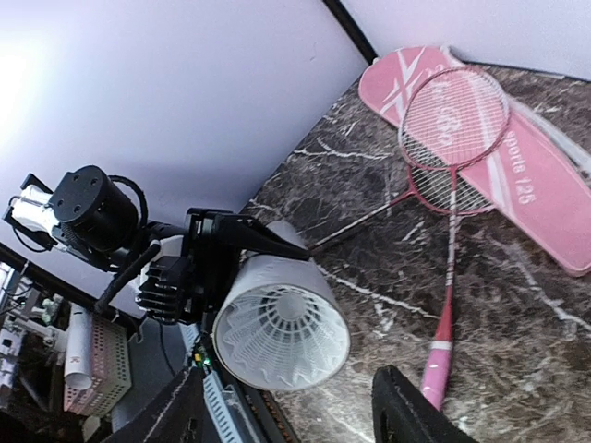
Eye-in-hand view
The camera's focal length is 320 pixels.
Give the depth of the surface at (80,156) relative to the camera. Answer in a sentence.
I'd say 58.1 cm.

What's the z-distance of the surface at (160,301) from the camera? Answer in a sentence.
It's roughly 16.8 cm from the lens.

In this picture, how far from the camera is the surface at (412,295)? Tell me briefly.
37.9 cm or so.

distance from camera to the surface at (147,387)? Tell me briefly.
Around 62.7 cm.

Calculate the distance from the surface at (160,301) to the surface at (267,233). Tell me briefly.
roughly 11.7 cm

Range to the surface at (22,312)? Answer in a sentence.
I'd estimate 69.0 cm.

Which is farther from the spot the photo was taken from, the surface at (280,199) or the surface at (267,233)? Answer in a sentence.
The farther one is the surface at (280,199).

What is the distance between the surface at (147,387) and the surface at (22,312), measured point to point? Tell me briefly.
Estimated: 48.0 cm.

